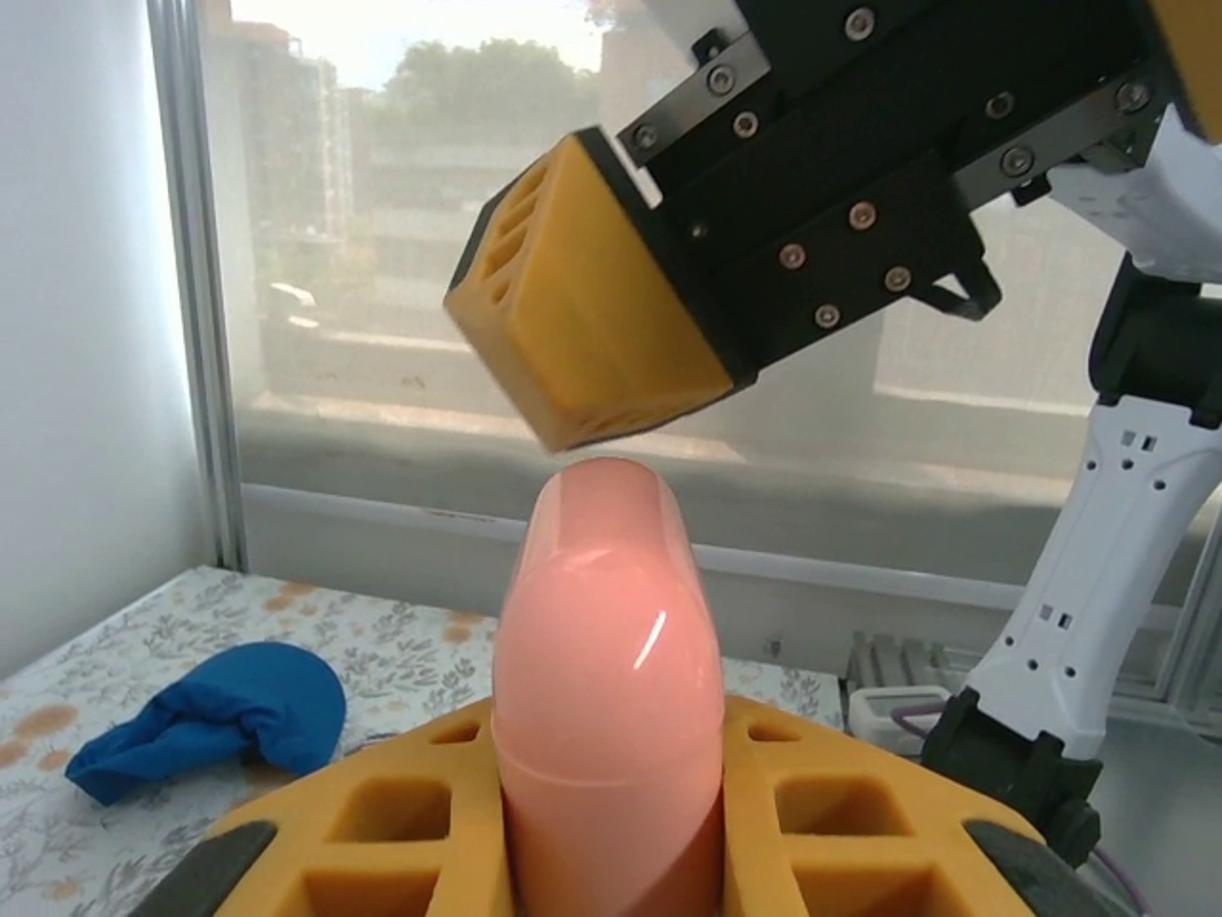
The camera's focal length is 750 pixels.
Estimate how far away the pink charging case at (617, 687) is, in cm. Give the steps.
True span ~ 2.0 cm
Opposite edges: (493, 687), (722, 687)
Span in the image = 722 - 493 = 229 px
Depth = focal length * true span / span in the image = 750 * 2.0 / 229 = 6.6 cm
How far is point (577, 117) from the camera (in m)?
0.726
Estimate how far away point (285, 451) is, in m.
0.909
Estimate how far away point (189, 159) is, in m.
0.753
